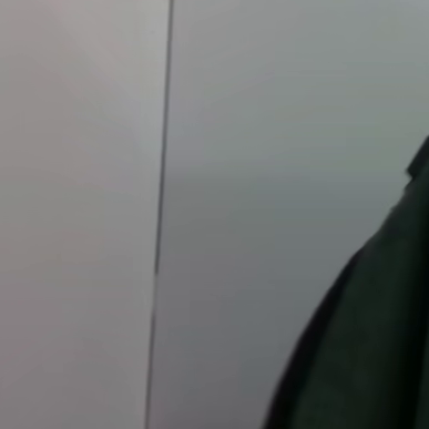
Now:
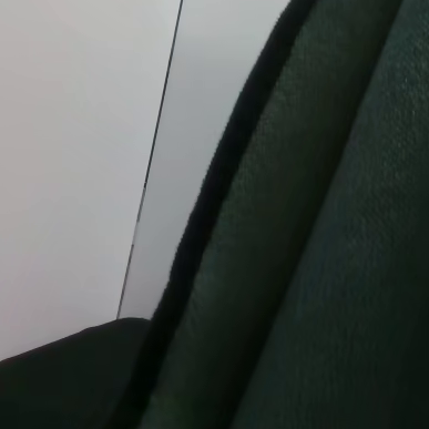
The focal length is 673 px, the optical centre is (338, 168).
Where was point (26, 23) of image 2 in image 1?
[38, 207]
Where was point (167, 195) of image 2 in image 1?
[187, 326]
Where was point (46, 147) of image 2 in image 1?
[69, 313]
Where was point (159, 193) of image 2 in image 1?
[178, 325]
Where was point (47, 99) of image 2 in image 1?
[64, 268]
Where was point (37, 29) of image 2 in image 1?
[48, 208]
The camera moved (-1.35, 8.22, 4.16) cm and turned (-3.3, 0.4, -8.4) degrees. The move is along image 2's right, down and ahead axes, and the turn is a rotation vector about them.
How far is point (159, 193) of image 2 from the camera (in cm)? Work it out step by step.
Match in image 1: (178, 325)
Lens distortion: small
Corrected for the turn = (178, 325) rotated by (3.3, -0.4, 8.4) degrees = (157, 260)
Disparity in y = 260 - 193 = 67 px
Pixels from centre = 260 - 168 = 92 px
Depth = (focal length * move down - pixels from centre * move ahead) / disparity = (673 * 8.22 - 92 * 4.16) / 67 = (5532.06 - 382.72) / 67 = 5149.34 / 67 = 76.9 cm
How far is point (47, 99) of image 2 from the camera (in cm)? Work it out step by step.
Match in image 1: (64, 268)
Lens distortion: small
Corrected for the turn = (64, 268) rotated by (3.3, -0.4, 8.4) degrees = (51, 188)
Disparity in y = 188 - 99 = 89 px
Pixels from centre = 188 - 168 = 20 px
Depth = (focal length * move down - pixels from centre * move ahead) / disparity = (673 * 8.22 - 20 * 4.16) / 89 = (5532.06 - 83.2) / 89 = 5448.86 / 89 = 61.2 cm
